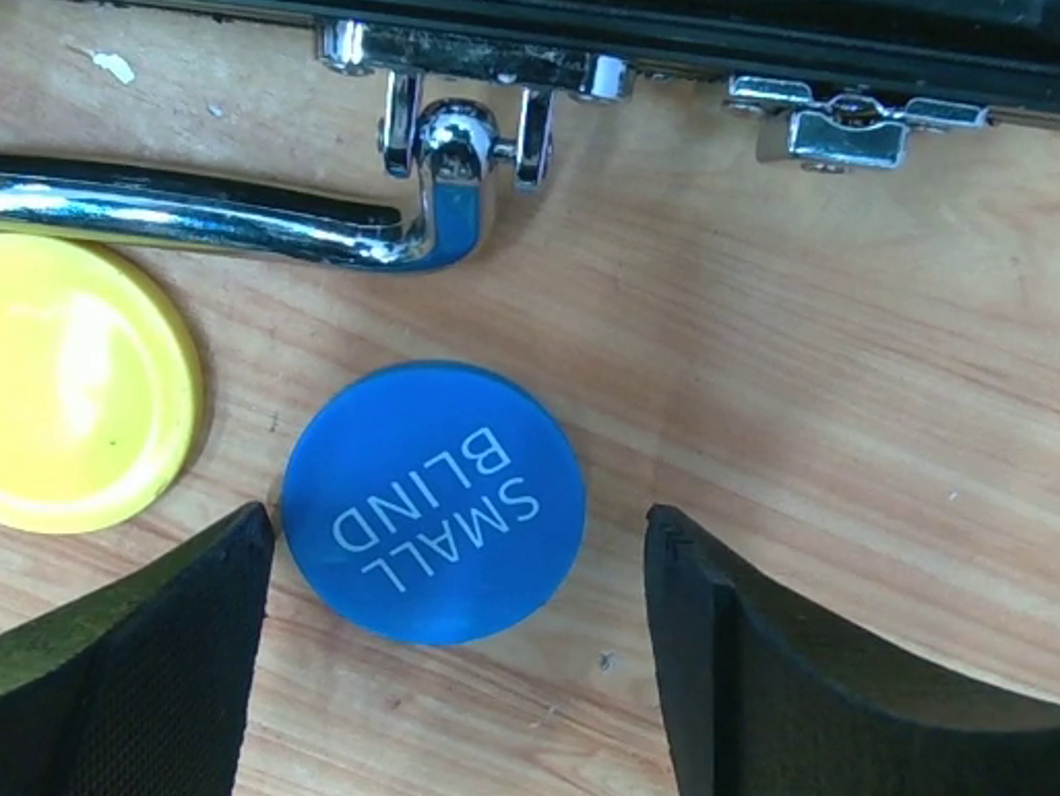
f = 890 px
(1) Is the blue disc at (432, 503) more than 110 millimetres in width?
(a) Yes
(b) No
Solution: b
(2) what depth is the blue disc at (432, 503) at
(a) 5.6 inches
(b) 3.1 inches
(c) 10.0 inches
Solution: a
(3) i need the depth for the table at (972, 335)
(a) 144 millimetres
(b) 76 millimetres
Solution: a
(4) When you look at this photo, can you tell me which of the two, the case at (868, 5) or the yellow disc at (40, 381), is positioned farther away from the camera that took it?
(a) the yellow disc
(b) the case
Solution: a
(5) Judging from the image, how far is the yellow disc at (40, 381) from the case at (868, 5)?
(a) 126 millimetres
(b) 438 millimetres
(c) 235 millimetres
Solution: a
